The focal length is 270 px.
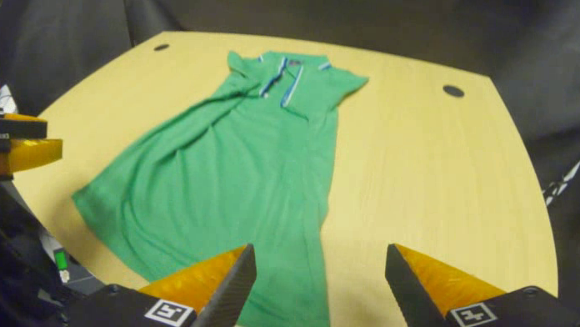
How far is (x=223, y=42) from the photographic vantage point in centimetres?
69.5

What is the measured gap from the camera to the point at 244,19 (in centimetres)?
68.4

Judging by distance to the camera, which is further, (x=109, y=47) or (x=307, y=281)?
(x=109, y=47)

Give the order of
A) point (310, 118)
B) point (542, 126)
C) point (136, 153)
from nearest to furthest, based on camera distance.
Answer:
point (136, 153) < point (310, 118) < point (542, 126)

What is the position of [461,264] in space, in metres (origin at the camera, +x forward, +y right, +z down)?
(0.242, 0.191, 0.142)

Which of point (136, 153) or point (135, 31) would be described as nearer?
point (136, 153)

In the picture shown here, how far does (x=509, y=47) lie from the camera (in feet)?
1.438

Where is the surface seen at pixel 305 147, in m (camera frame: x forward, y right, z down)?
(0.386, 0.022, -0.027)

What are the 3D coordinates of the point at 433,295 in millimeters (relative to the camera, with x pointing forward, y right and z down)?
(85, 56, 64)

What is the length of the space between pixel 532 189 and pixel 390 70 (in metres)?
0.441

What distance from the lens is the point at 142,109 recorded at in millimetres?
462

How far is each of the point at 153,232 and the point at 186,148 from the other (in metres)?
0.154

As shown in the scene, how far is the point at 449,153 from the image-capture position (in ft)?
1.212

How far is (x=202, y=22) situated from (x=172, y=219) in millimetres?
760

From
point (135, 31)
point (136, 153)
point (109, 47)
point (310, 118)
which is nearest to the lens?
point (136, 153)

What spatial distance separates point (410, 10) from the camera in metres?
0.488

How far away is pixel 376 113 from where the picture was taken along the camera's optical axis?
0.447 m

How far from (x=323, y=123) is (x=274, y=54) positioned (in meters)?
0.316

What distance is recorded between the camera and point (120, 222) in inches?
11.38

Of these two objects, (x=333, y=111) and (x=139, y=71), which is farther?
(x=139, y=71)

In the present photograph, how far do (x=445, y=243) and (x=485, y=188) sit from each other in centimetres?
12.9

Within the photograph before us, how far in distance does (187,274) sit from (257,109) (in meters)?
0.378

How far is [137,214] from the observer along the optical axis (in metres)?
0.303
